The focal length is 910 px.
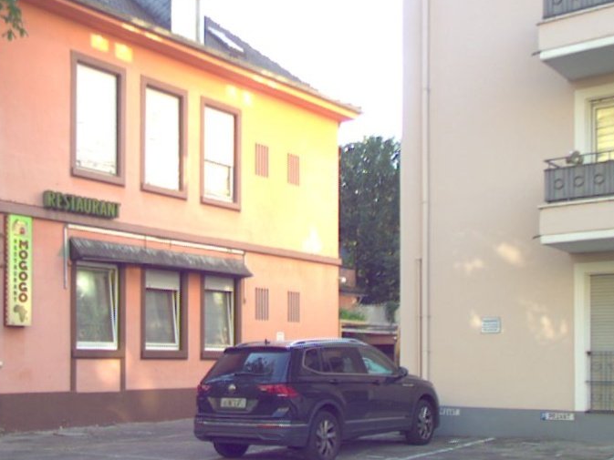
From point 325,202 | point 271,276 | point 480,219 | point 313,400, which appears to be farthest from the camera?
point 325,202

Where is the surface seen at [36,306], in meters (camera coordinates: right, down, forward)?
(-5.19, 1.40, 16.94)

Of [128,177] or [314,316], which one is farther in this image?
[314,316]

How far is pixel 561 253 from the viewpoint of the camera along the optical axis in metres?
15.0

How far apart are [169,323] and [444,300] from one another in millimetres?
7297

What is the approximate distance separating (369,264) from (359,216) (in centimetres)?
225

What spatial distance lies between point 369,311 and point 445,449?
2553 centimetres

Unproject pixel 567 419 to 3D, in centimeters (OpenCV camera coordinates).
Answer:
(400, 289, 1453)

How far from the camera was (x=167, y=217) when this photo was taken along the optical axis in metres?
20.4

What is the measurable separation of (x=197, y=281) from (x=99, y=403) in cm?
409

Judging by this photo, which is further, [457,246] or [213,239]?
[213,239]

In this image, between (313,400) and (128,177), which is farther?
(128,177)

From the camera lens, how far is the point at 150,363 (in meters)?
19.4

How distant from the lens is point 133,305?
62.8ft

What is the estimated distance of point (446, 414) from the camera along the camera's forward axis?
15681 mm

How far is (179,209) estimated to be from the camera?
20.7m

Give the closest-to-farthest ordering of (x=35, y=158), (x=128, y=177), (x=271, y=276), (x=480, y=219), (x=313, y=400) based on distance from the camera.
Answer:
(x=313, y=400) < (x=480, y=219) < (x=35, y=158) < (x=128, y=177) < (x=271, y=276)

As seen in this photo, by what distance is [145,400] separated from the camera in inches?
751

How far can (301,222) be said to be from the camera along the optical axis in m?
24.9

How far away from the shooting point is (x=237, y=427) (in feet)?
38.6

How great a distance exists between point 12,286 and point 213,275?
19.5ft

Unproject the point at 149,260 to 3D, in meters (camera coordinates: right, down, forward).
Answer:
(-3.39, 0.63, 19.30)

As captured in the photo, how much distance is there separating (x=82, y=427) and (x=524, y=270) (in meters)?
8.85
